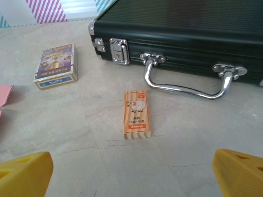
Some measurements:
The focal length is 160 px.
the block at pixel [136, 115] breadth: 29 mm
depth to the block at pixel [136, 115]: 182 mm
